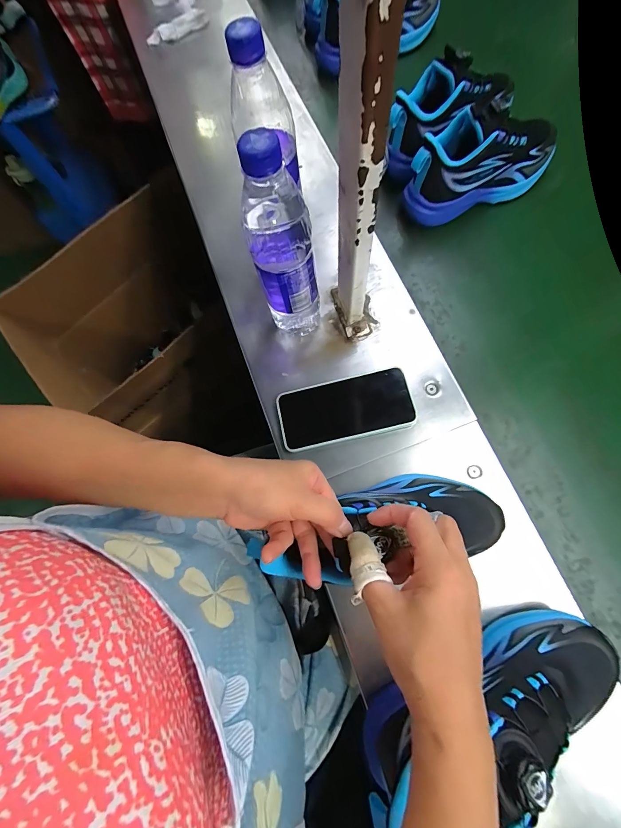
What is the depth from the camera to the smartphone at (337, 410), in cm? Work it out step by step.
Opposite edges: (279, 425), (410, 395)
True size across the line of sight ≈ 16.3 cm
Size in pixels = √((410 - 279)² + (425 - 395)²) = 134 px
Focal length ≈ 330 px
Depth = focal length · true size / size in pixels = 330 · 16.3 / 134 = 40.1 cm
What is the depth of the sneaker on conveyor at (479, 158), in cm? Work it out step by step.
Opposite edges: (404, 187), (556, 133)
True size across the line of sight ≈ 22.0 cm
Size in pixels = √((556 - 404)² + (187 - 133)²) = 161 px
Depth = focal length · true size / size in pixels = 330 · 22.0 / 161 = 45.1 cm
